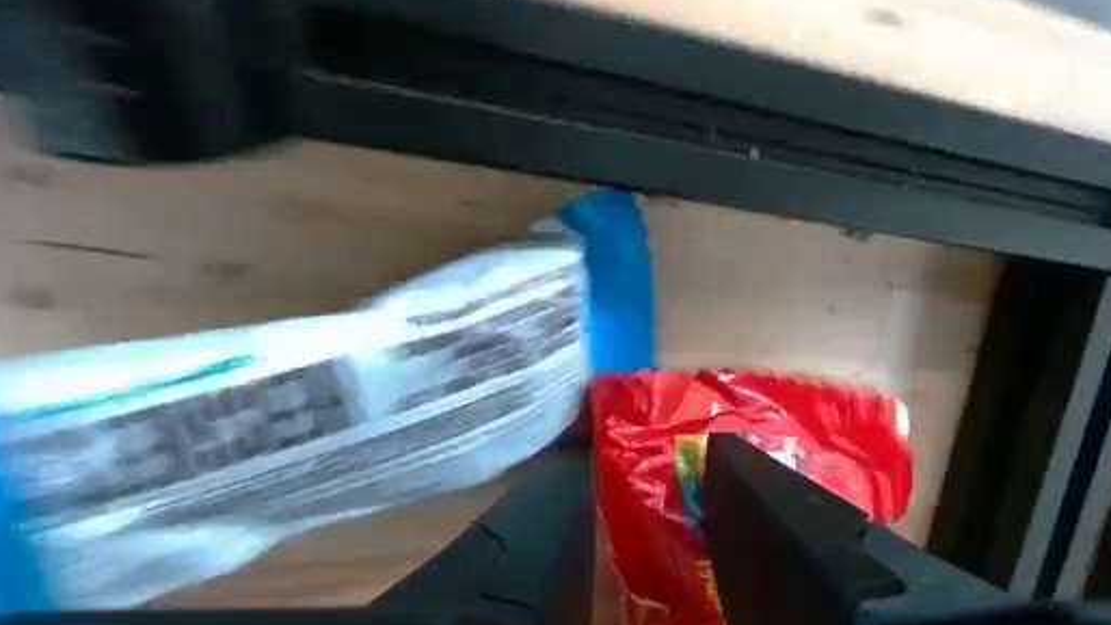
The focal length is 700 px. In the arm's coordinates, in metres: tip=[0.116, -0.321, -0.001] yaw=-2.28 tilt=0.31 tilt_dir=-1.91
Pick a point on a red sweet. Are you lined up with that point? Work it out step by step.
Red sweet: at (833, 429)
Going straight down, the gripper lands at: (660, 460)
Gap right in the image ≈ 0.028 m
Gap up in the image ≈ 0.004 m
Image right, in the arm's axes = (cos(yaw), sin(yaw)) = (cos(-2.28), sin(-2.28)) = (-0.651, -0.759)
Image up, in the arm's axes = (-sin(yaw), cos(yaw)) = (0.759, -0.651)
Move = gap right × image right + gap up × image up = 0.028 × (-0.651, -0.759) + 0.004 × (0.759, -0.651) = (-0.015, -0.024) m
Target = tip + move = (0.116, -0.321) + (-0.015, -0.024) = (0.101, -0.345) m
Distance to move = √((-0.015)² + (-0.024)²) = 0.028 m
Lined up (within 0.02 m)? 0.028 ≥ 0.02, so no
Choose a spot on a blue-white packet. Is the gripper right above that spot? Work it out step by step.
Blue-white packet: at (277, 420)
Going straight down, the gripper lands at: (660, 460)
Gap right in the image ≈ -0.051 m
Gap up in the image ≈ 0.017 m
Image right, in the arm's axes = (cos(yaw), sin(yaw)) = (cos(-2.28), sin(-2.28)) = (-0.651, -0.759)
Image up, in the arm's axes = (-sin(yaw), cos(yaw)) = (0.759, -0.651)
Move = gap right × image right + gap up × image up = -0.051 × (-0.651, -0.759) + 0.017 × (0.759, -0.651) = (0.046, 0.028) m
Target = tip + move = (0.116, -0.321) + (0.046, 0.028) = (0.162, -0.293) m
Distance to move = √(0.046² + 0.028²) = 0.054 m
Lined up (within 0.02 m)? 0.054 ≥ 0.02, so no
